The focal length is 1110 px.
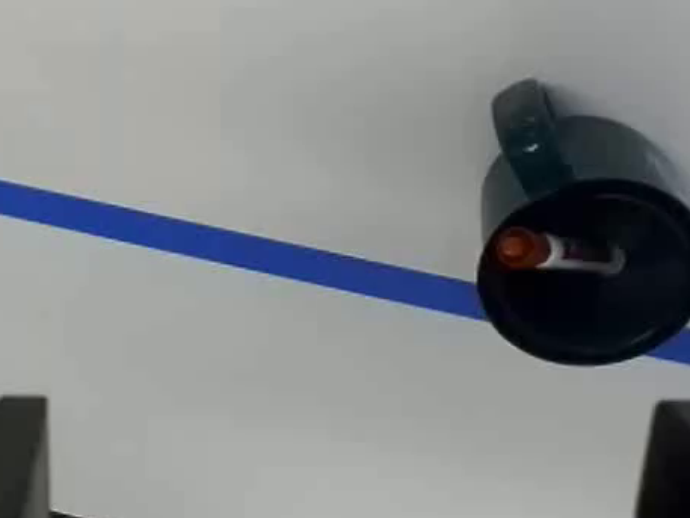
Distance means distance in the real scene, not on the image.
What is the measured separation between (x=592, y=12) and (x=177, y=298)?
284 millimetres

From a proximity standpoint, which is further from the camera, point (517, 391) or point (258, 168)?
point (517, 391)

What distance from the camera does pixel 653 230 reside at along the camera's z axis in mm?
597

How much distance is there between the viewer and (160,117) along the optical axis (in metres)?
0.63

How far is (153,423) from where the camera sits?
2.422 ft

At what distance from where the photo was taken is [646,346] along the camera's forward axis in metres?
0.57

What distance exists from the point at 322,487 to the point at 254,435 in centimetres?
6.1

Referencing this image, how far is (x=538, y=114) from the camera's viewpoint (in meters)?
0.55

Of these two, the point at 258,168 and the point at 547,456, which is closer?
the point at 258,168

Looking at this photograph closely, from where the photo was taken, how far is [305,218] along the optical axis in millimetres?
656

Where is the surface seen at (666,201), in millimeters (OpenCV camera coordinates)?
(141, -25, 539)

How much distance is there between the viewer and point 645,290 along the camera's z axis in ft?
1.92

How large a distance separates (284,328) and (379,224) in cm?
9.3

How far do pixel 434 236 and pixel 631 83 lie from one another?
0.13m

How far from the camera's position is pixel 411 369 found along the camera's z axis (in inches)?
27.70

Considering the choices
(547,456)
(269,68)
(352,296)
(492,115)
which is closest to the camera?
(492,115)

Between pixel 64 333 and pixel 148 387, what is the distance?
6.7 cm

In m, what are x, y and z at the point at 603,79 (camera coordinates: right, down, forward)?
(0.128, -0.091, 0.608)

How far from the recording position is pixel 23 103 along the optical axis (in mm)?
628

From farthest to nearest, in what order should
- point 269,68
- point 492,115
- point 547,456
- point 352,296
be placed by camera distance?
point 547,456 > point 352,296 > point 269,68 > point 492,115

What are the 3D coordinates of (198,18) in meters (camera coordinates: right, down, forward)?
(-0.079, -0.129, 0.600)

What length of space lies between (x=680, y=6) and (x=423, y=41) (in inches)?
4.77

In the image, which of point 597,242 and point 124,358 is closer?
point 597,242
